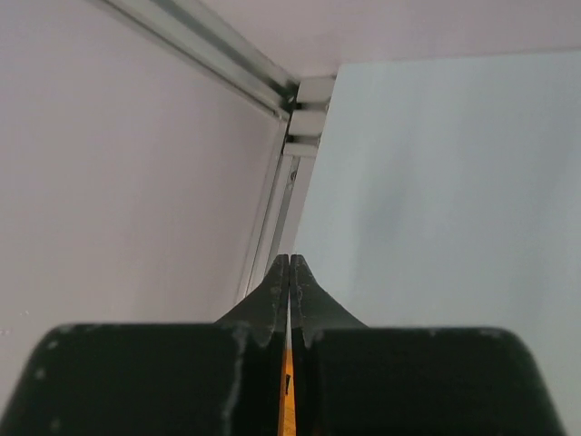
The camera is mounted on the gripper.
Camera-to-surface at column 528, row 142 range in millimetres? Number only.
191
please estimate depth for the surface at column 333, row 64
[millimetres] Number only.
256
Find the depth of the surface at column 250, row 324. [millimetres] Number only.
78
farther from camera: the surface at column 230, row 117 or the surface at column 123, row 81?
surface at column 230, row 117
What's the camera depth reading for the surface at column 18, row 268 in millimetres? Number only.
190
